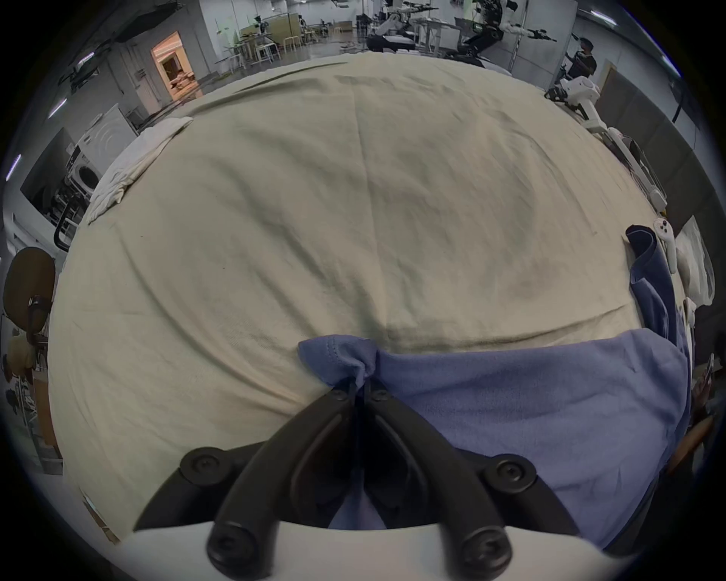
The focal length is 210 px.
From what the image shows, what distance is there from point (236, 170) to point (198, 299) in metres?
0.124

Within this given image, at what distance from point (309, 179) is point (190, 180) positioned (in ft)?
0.506

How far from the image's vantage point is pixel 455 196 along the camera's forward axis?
132 millimetres

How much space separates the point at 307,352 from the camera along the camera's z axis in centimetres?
10.9

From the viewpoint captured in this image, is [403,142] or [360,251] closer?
[360,251]

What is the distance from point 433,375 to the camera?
0.101 metres

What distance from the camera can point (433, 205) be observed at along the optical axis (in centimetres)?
12.8

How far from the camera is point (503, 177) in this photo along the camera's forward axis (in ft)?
0.470

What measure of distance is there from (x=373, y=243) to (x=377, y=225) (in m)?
0.012

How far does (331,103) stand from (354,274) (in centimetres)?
23.6

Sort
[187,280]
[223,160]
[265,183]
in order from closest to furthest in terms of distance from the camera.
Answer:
[187,280] → [265,183] → [223,160]

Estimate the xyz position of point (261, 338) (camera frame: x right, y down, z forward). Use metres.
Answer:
(-0.059, 0.027, 0.113)

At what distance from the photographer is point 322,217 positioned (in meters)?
0.128

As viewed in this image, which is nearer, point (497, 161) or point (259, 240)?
point (259, 240)

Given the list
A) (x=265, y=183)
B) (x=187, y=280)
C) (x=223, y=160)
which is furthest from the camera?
(x=223, y=160)

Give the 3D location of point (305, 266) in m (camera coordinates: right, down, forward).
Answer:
(-0.034, -0.014, 0.121)

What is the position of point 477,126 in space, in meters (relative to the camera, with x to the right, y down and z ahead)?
(0.129, -0.189, 0.174)

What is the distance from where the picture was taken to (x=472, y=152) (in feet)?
0.502

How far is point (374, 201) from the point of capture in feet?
0.430

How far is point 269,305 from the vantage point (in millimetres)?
117

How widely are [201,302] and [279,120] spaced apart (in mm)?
220

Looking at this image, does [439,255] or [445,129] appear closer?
[439,255]

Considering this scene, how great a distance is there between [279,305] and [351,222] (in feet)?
0.216
